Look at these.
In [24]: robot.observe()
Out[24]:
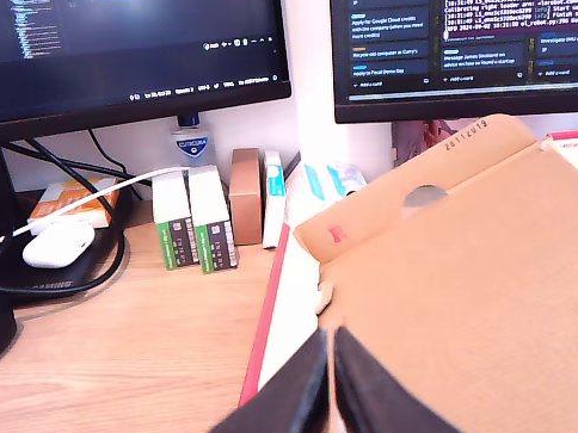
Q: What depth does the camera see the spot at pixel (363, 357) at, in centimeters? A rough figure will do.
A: 11 cm
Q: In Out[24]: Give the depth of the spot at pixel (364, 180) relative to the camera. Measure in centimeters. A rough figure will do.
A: 61 cm
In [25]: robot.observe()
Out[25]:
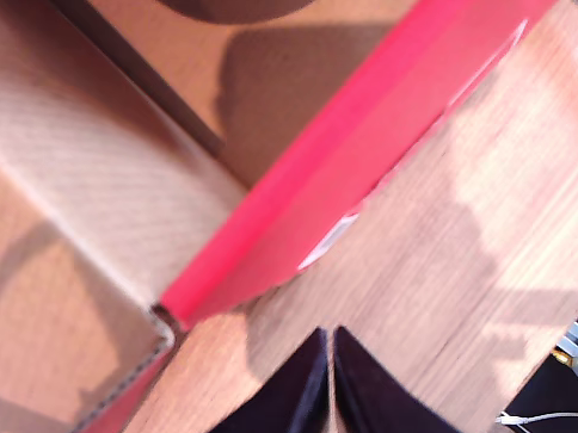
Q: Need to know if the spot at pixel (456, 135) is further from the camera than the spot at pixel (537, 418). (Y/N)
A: N
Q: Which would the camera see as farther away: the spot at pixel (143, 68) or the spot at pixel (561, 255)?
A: the spot at pixel (143, 68)
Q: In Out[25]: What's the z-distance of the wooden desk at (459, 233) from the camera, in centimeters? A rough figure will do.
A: 19 cm
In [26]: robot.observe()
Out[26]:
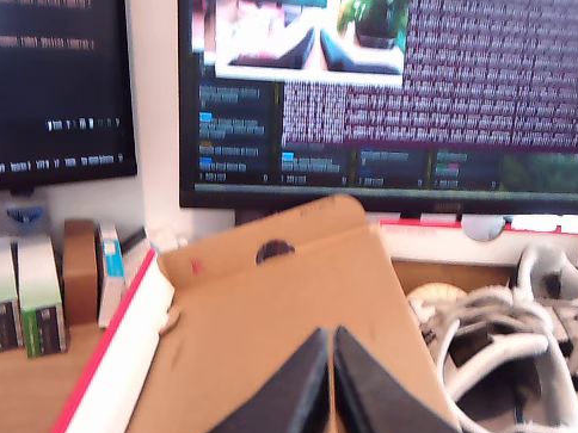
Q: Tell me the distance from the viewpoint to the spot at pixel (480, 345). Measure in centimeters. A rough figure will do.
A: 36 cm
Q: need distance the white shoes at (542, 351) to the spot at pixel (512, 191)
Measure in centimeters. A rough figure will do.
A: 27 cm
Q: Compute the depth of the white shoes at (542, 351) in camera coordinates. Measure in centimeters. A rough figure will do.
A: 34 cm
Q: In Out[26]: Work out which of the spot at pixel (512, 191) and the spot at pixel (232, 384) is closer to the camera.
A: the spot at pixel (232, 384)
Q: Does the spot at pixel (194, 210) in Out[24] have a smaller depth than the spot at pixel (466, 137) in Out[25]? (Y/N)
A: N
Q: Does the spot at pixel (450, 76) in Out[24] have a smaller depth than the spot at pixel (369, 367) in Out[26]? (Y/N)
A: N
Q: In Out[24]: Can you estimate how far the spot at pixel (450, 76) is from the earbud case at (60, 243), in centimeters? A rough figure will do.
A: 38 cm
